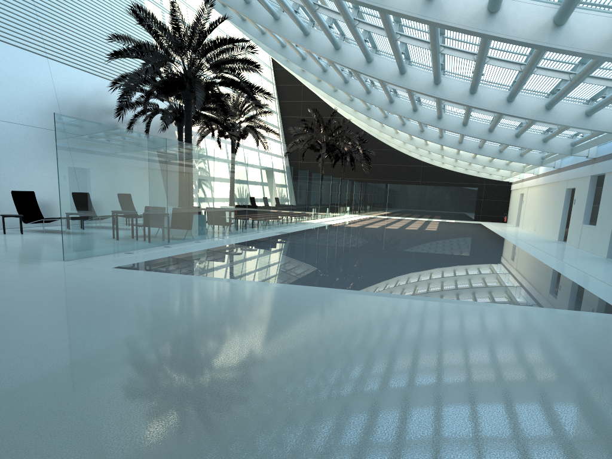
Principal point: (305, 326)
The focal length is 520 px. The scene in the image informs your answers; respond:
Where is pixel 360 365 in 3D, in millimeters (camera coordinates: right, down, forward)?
(482, 347, 4642)

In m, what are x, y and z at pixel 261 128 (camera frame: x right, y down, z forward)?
(-2.37, -10.57, 27.79)

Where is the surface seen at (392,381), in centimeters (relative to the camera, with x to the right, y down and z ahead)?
(72, 45, 429)

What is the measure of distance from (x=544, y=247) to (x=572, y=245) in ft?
6.48

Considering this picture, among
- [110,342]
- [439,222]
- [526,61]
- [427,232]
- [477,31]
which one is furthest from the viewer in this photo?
[439,222]

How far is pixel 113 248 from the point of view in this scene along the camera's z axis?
1133 centimetres

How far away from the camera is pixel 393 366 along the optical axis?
183 inches

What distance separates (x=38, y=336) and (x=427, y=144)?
97.3 ft

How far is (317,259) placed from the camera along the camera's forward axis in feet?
41.4

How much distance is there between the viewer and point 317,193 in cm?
2873

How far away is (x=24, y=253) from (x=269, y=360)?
842 cm

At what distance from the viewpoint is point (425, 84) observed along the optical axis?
1377 centimetres

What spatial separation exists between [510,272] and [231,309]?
776 centimetres

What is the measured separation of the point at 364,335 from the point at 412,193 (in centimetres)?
3946

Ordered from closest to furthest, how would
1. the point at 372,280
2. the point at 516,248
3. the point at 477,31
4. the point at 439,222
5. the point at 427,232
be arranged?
1. the point at 477,31
2. the point at 372,280
3. the point at 516,248
4. the point at 427,232
5. the point at 439,222

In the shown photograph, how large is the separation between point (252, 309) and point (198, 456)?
12.5 ft

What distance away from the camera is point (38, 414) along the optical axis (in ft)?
11.0

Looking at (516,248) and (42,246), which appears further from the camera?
(516,248)

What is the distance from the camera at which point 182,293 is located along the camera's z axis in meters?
7.46

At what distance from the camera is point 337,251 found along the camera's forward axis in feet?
47.5

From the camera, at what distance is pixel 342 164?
35.3 metres

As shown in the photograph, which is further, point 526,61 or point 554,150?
point 554,150

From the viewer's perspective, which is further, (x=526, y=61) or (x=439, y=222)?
(x=439, y=222)
